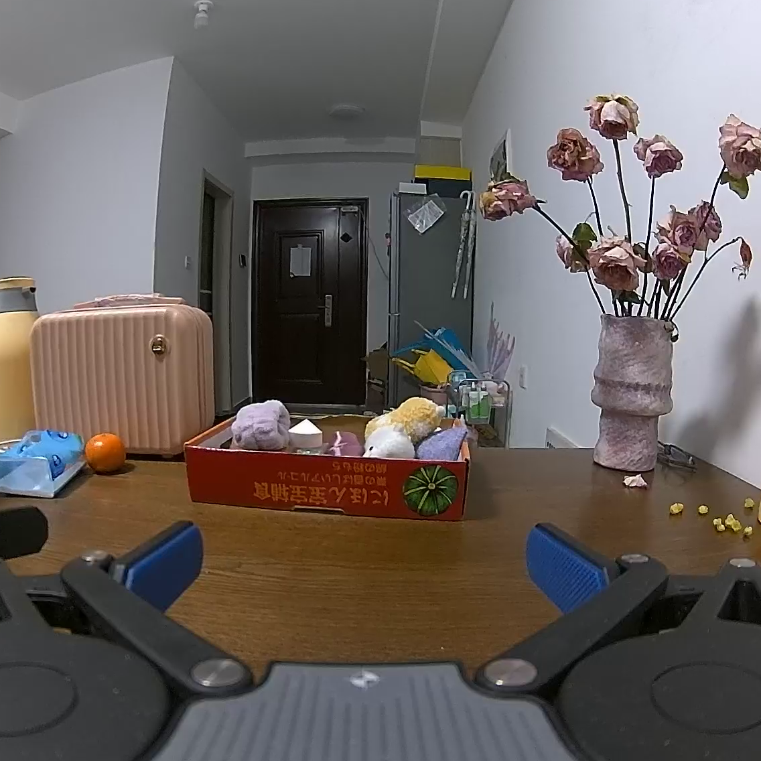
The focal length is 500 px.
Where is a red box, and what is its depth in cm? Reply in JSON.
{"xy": [236, 477], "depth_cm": 56.2}
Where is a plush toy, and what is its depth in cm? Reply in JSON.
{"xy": [258, 429], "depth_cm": 57.1}
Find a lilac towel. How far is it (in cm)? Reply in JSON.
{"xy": [445, 444], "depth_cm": 60.5}
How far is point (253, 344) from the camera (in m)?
5.109
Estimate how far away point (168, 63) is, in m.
2.498
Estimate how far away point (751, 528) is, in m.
0.448
